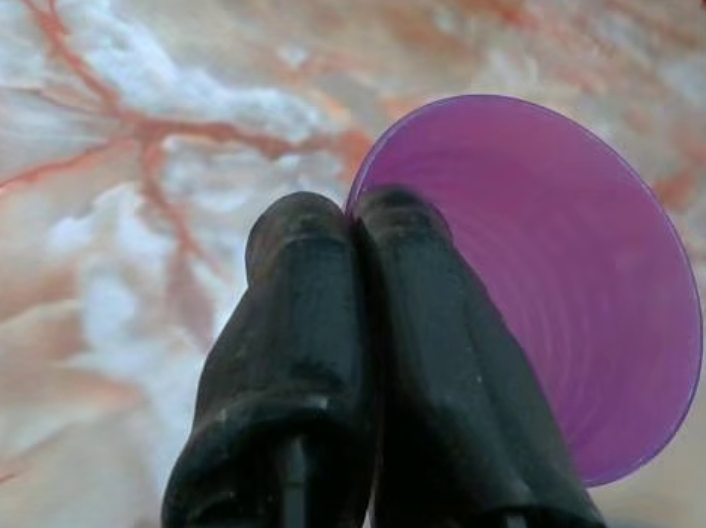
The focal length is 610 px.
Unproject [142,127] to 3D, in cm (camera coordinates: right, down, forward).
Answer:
(-9.5, -6.1, 27.0)

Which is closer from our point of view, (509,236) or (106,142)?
(509,236)

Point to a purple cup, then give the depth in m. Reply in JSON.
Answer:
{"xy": [554, 276], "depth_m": 0.149}

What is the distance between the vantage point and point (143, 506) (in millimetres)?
179

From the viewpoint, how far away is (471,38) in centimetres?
46.1

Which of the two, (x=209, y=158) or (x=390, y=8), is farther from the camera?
(x=390, y=8)

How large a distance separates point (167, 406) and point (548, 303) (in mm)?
126

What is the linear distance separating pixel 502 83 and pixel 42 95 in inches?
11.96

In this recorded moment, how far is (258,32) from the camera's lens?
0.35 meters

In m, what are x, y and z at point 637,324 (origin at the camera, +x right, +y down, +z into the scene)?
(0.062, 0.013, 0.135)

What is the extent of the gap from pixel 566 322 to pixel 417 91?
26.8 cm

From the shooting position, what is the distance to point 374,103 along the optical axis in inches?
14.01

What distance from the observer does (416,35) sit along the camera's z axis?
0.43m

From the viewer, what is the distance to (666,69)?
1.930 ft

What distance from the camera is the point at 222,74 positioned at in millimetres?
315

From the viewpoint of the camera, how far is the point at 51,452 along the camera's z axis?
0.581 feet

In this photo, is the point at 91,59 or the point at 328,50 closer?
the point at 91,59

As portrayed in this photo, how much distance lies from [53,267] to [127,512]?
0.09 meters
